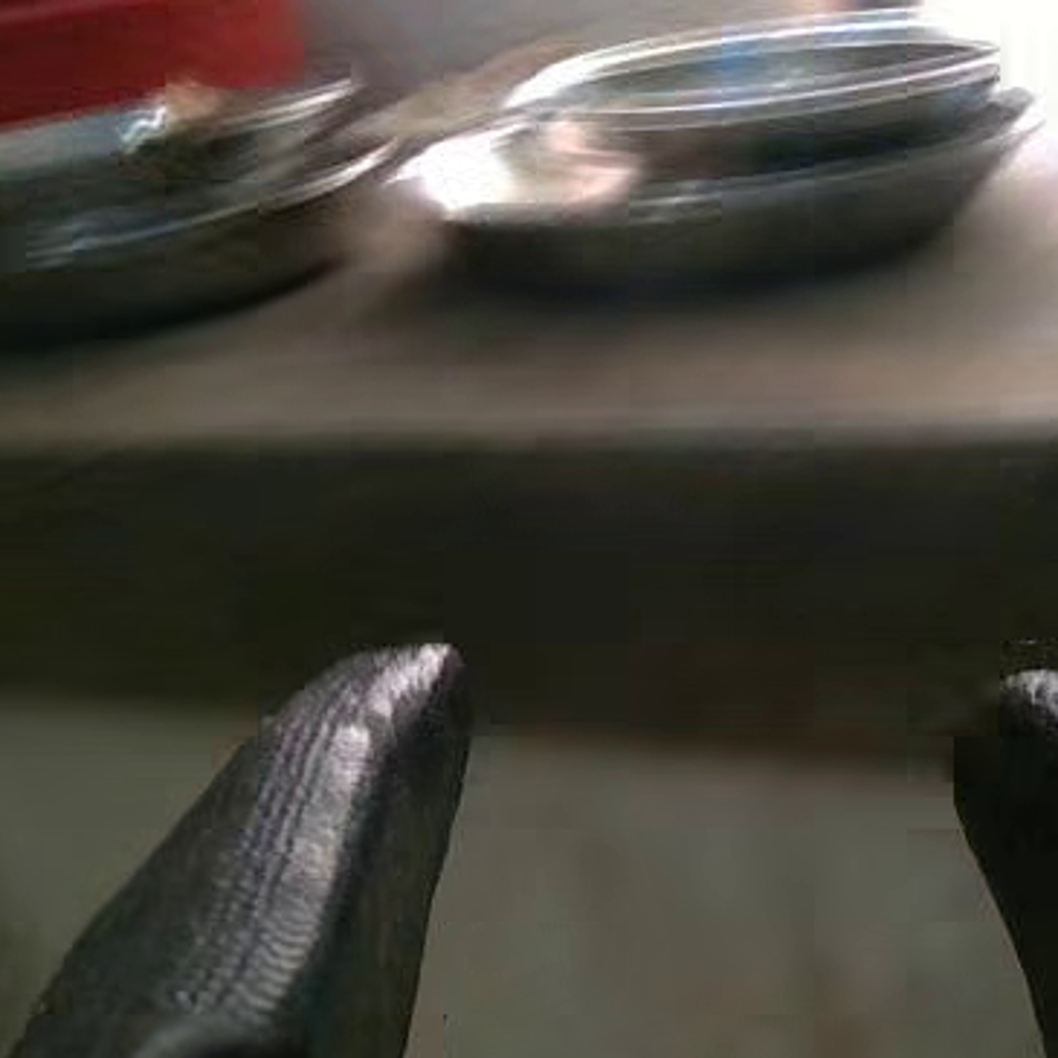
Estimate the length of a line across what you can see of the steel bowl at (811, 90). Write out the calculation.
Real size ≈ 11.4 cm
Edge pixels: (544, 118), (997, 71)
Size in the image = √((997 − 544)² + (118 − 71)²) = 455 px
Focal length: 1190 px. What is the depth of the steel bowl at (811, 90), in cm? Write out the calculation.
Depth = focal length × real size / size in the image = 1190 × 11.4 / 455 = 29.8 cm
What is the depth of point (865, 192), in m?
0.279
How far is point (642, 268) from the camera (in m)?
0.291
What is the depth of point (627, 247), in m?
0.285
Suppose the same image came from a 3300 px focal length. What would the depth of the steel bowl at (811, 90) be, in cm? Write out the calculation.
Depth = focal length × real size / size in the image = 3300 × 11.4 / 455 = 82.7 cm
